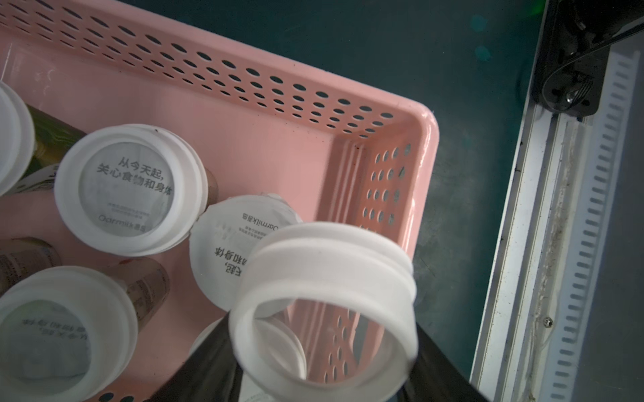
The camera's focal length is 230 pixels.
> Estimate the distance between the camera and the surface at (390,70). Tell me briefly.
0.214 m, roughly.
> Estimate the distance between the camera and the surface at (183,359). Tell me briefly.
0.192 m, roughly.
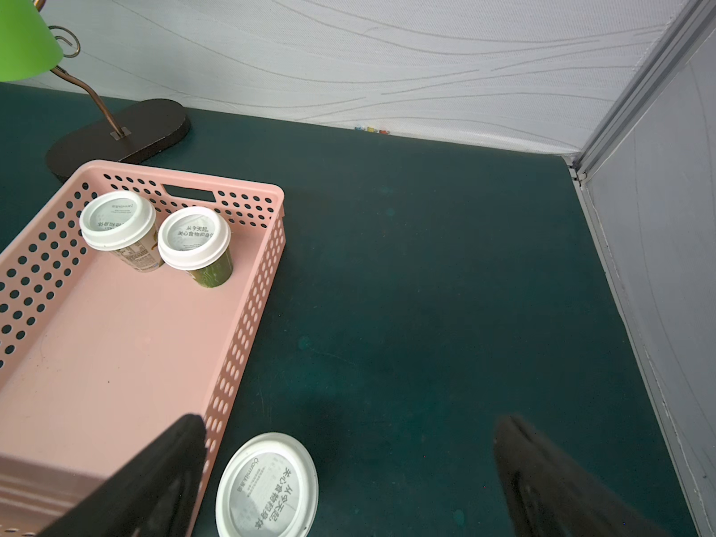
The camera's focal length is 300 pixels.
> Estimate the distance between the camera and the surface at (5,452). Tell me briefly.
0.270 m, roughly.
> Estimate the distance between the camera and the surface at (462,32). Tell me briefly.
0.442 m, roughly.
